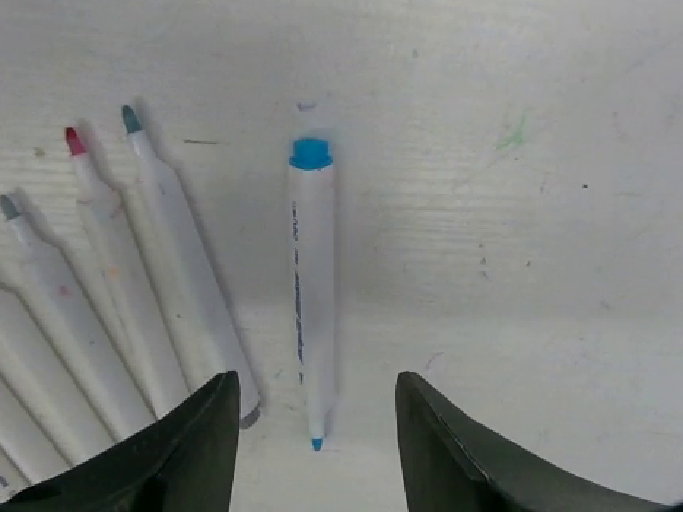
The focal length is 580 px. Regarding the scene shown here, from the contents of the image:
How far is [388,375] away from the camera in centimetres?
20.4

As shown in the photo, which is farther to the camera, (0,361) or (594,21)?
(0,361)

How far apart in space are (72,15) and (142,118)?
0.032 m

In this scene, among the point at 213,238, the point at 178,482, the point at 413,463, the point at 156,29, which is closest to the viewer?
the point at 178,482

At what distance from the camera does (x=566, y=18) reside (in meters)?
0.163

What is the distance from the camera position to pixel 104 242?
0.583 feet

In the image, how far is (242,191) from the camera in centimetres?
17.6

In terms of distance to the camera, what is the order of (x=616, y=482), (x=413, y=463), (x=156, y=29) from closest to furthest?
(x=413, y=463) → (x=156, y=29) → (x=616, y=482)

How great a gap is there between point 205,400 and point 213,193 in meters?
0.076

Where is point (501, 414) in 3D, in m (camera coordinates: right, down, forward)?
(0.060, 0.059, 0.213)

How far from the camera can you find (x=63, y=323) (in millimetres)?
189

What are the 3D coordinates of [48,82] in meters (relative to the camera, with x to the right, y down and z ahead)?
(-0.083, -0.049, 0.162)

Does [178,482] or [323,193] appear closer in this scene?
[178,482]

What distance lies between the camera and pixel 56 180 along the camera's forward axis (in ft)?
0.563

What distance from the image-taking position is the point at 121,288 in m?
0.182

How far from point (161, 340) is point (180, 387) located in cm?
2.0

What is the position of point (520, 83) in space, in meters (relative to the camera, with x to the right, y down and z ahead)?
(0.051, -0.049, 0.169)

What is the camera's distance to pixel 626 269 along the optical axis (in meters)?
0.193

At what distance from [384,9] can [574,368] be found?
0.138 metres

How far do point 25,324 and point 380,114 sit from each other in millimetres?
135

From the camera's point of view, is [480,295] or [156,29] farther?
[480,295]

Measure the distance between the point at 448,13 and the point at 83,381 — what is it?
16.8 centimetres

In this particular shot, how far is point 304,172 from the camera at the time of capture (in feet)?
0.568
